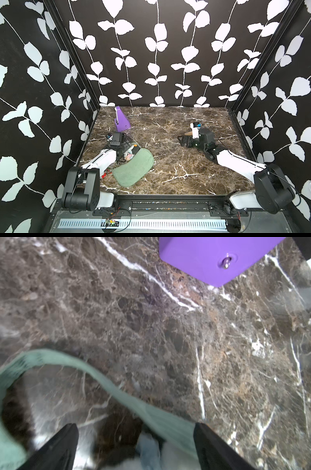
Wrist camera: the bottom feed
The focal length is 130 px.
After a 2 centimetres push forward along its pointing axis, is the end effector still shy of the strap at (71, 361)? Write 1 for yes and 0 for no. 1
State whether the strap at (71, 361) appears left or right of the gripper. left
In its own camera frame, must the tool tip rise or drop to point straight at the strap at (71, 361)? up
